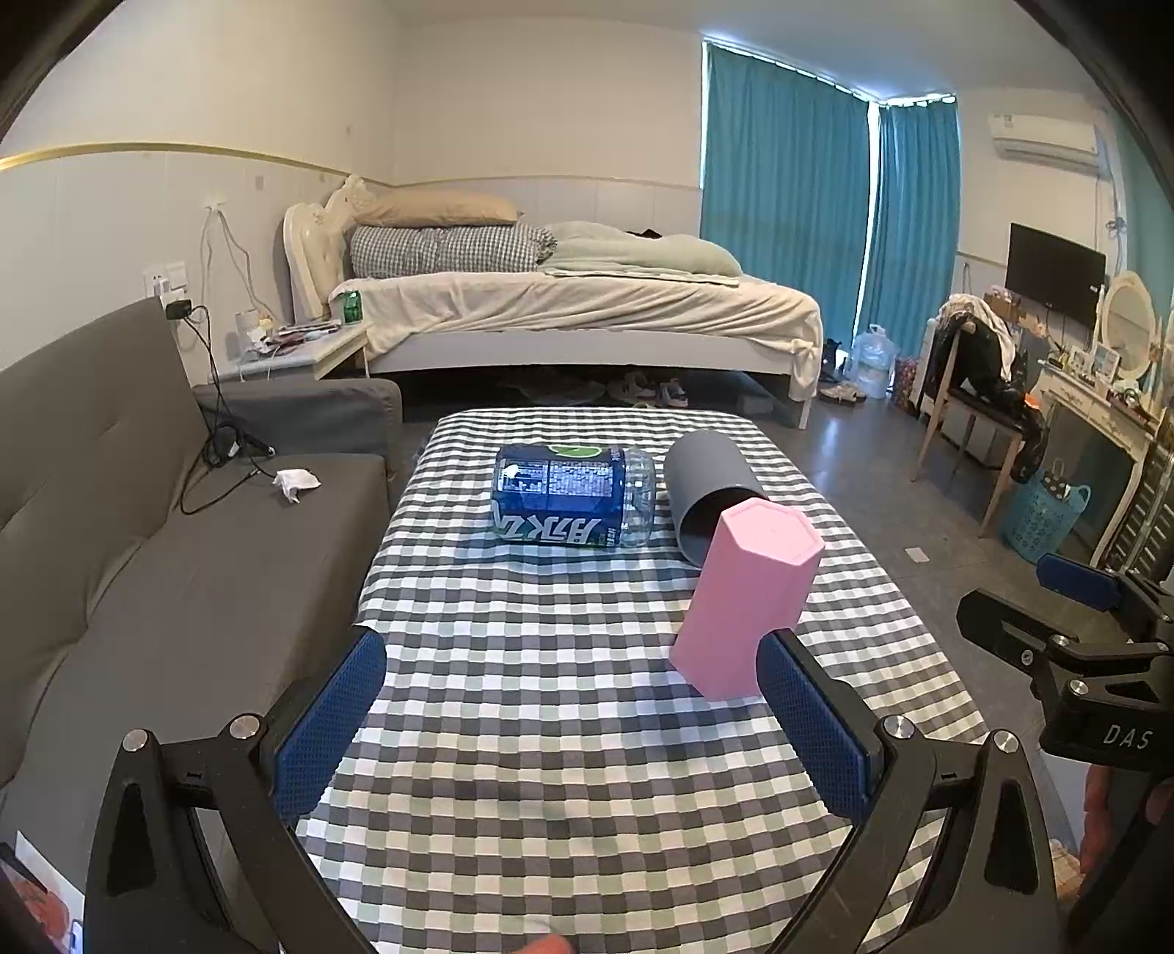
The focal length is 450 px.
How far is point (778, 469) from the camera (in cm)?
44.2
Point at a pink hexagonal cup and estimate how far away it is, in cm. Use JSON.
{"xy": [764, 555], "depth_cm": 17.8}
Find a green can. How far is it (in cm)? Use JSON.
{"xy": [352, 303], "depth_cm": 130.0}
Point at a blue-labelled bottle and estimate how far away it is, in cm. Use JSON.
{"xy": [572, 494], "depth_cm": 29.3}
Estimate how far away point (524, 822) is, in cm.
16.2
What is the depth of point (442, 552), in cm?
31.6
